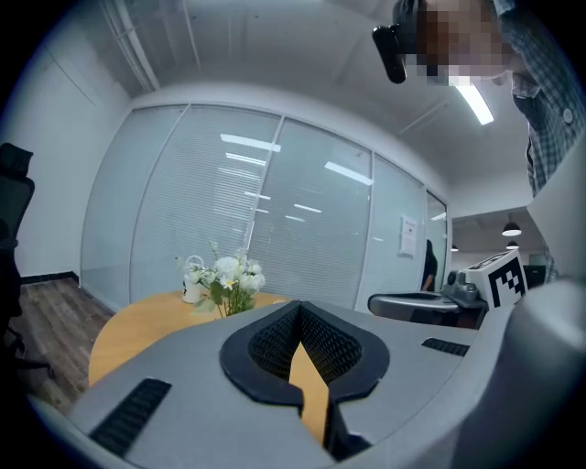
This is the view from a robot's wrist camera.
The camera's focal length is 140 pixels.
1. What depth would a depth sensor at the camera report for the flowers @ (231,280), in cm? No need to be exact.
25 cm
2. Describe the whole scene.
A grey gripper with black textured jaws fills the foreground, in front of a round wooden table with white flowers and green leaves on it. Behind the table is a wall of glass panels with blinds, and part of a black chair is at the left edge. On the right are a person in a checked shirt with a blurred face, another grey device and a black-and-white marker.
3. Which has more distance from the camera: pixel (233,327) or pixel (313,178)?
Pixel (313,178)
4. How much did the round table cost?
The photo doesn't show what the table cost, so I can't tell.
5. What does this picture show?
A wide-angle view past a gripper's dark textured jaws shows white flowers on a round wooden table in an office-like room, with a person at the upper right.
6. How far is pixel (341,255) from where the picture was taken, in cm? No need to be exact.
119 cm
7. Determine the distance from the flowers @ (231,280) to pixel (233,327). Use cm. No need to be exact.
21 cm
